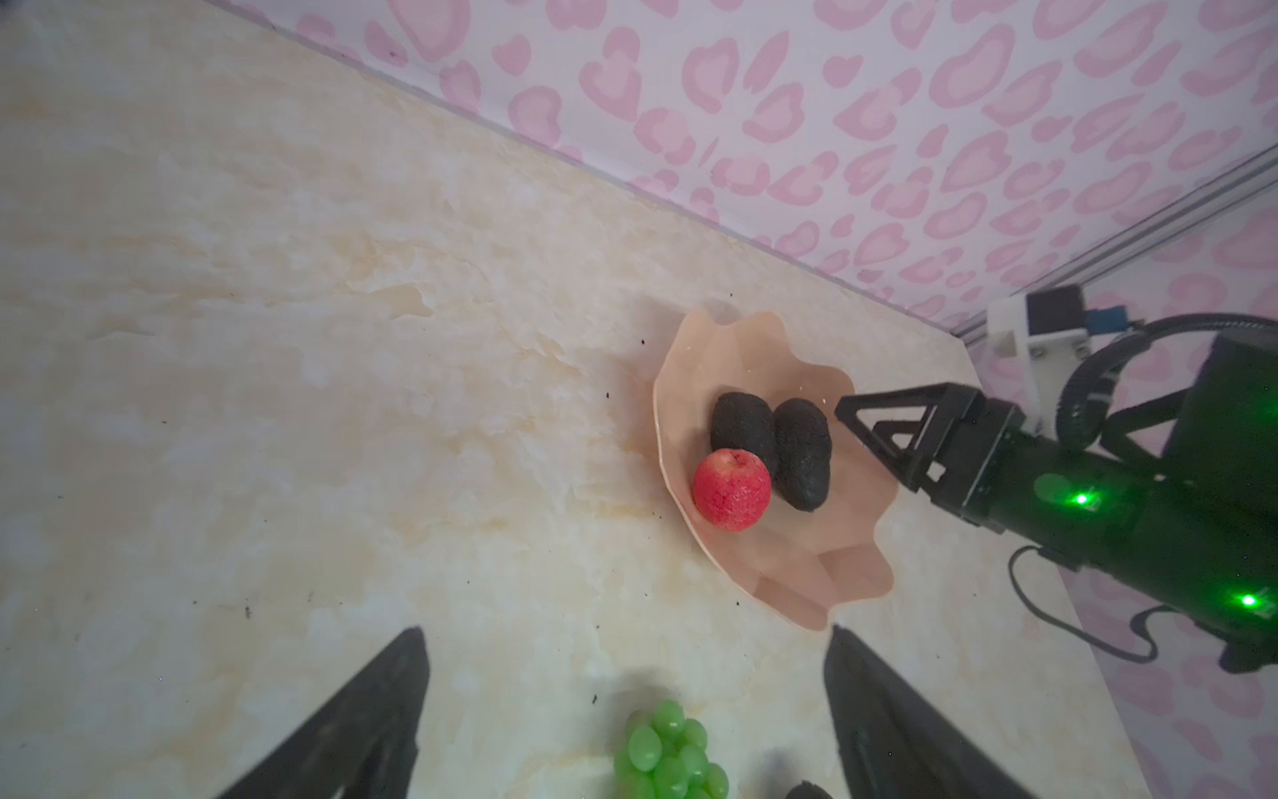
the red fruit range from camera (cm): 33.1
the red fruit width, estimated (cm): 5.8
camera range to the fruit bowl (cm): 37.1
